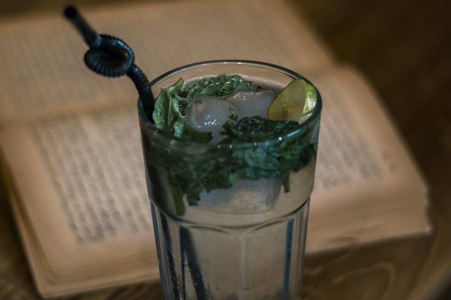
Prompt: I'm curious how long the ice cube located at <243, 197> is.
Response: 3.4cm

Prompt: I'm curious how long the green herb garnish located at <220, 158> is.
Response: 6.7cm

Prompt: I'm curious how long the book page located at <115, 200> is.
Response: 23.1cm

Prompt: Of the two, the book page located at <115, 200> and the cocktail drink, which is closest to the camera?
Response: the cocktail drink

